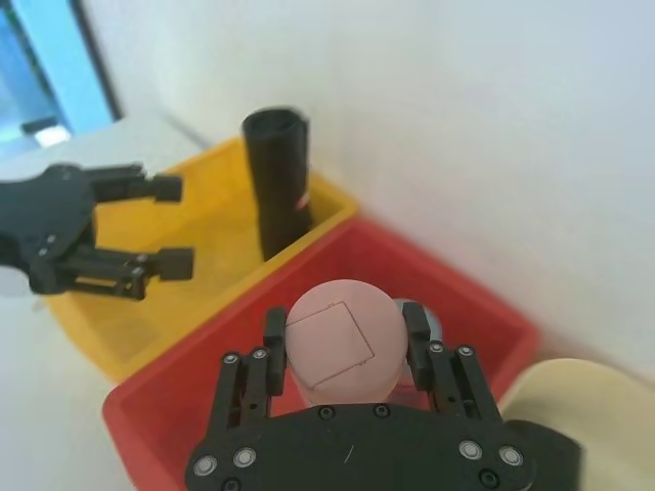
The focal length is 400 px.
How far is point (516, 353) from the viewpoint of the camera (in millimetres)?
271

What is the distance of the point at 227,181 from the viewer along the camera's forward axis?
0.46 metres

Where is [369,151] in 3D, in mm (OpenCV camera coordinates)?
(35, -80, 343)

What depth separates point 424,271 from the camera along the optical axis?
1.073 feet

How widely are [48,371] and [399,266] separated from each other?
0.992 feet

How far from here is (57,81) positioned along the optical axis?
1247 mm

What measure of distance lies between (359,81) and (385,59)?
34 mm

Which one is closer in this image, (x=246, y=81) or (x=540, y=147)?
(x=540, y=147)

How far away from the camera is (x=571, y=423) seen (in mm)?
289

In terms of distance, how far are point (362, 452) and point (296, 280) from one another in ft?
0.78

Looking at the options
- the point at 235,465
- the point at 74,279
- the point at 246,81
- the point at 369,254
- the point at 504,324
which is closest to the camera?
the point at 235,465

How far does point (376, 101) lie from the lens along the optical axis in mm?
311

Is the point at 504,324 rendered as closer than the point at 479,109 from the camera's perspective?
No

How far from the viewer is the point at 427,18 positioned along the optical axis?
0.24 meters

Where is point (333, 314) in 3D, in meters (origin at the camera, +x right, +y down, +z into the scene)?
(0.001, 0.027, 0.156)

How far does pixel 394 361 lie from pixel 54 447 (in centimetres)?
28.3

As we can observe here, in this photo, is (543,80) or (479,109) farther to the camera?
(479,109)

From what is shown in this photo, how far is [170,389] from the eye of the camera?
0.27 meters

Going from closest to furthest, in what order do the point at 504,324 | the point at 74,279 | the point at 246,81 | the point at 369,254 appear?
1. the point at 74,279
2. the point at 504,324
3. the point at 369,254
4. the point at 246,81

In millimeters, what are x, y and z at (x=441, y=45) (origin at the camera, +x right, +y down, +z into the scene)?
(69, -124, 247)

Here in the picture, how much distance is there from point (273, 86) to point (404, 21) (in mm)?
172

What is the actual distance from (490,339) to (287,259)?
0.17m

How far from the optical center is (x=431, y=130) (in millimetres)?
286
